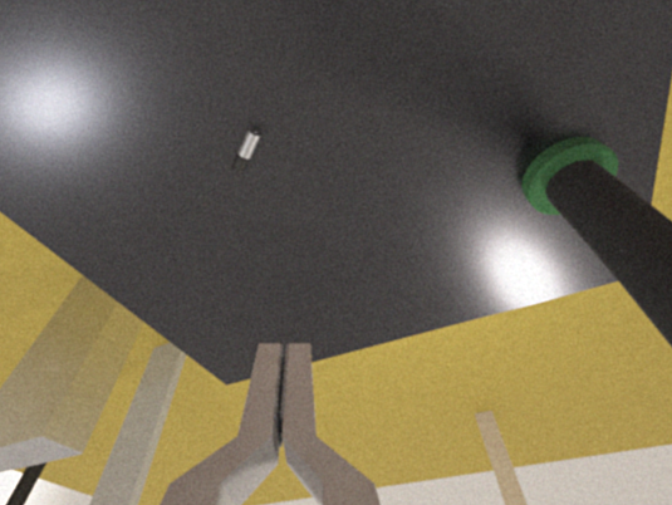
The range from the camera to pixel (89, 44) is 293 millimeters.
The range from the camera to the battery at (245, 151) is 353 millimeters.
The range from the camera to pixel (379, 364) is 2382 millimeters.
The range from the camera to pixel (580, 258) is 499 millimeters.
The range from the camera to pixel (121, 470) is 1619 millimeters.
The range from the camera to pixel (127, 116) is 337 millimeters.
